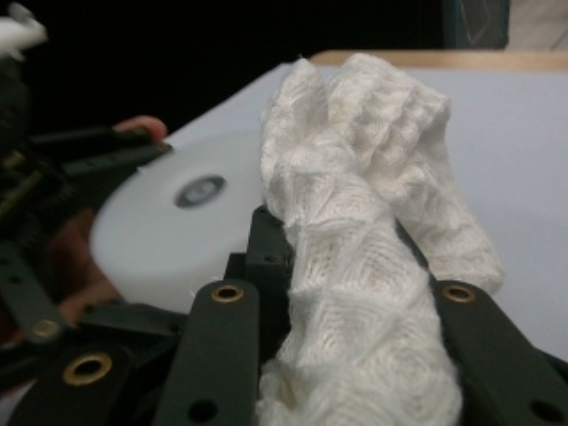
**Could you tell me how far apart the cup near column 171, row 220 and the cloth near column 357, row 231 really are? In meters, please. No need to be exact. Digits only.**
0.07

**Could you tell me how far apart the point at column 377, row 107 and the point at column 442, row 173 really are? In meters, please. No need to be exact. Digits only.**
0.04

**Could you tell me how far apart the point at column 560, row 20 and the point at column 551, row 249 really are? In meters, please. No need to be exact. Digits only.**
2.44

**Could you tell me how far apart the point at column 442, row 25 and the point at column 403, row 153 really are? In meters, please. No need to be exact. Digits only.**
1.53

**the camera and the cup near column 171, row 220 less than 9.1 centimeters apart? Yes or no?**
No

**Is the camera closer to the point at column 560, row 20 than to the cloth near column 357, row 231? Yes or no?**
No

